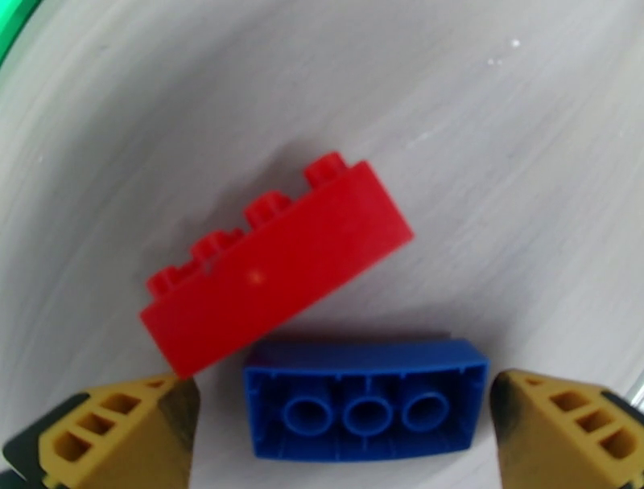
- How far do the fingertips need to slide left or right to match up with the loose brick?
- 5 mm to the right.
